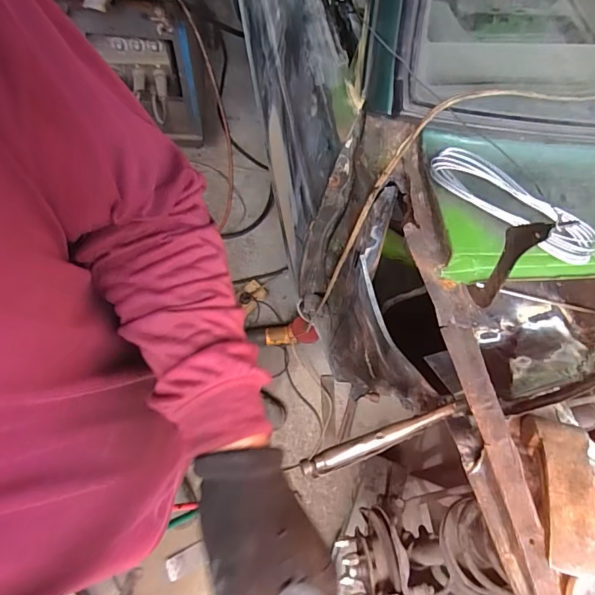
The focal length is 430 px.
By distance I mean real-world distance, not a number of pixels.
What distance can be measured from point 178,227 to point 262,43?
2.250 feet

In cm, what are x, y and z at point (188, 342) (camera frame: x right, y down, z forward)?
(-7.7, 3.3, 31.7)

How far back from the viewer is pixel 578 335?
0.595m

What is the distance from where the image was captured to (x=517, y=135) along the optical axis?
0.518 metres

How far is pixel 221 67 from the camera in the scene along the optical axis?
194.8cm

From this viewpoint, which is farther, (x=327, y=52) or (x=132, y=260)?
(x=327, y=52)

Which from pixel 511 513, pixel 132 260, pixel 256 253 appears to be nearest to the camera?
pixel 132 260

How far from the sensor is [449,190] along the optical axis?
50.5 cm

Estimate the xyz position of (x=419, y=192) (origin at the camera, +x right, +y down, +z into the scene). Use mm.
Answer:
(153, -131, 535)

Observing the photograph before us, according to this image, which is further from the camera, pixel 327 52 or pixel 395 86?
pixel 327 52

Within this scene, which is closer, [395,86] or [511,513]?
[511,513]

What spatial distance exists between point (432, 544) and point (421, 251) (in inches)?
24.68

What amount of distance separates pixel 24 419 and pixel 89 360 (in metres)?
0.055

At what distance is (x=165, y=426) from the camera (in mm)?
406

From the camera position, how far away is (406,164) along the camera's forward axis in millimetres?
557

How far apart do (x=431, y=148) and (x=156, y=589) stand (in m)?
1.375

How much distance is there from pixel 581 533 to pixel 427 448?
112.8 centimetres

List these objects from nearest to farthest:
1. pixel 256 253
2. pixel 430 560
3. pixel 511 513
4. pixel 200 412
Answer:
pixel 200 412 → pixel 511 513 → pixel 430 560 → pixel 256 253

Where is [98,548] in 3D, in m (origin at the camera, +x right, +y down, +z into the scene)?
(-0.169, 0.215, 0.380)

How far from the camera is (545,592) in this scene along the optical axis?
391 millimetres

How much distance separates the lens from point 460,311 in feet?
1.617

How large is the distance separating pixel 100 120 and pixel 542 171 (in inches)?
19.31

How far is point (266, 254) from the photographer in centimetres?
162.8
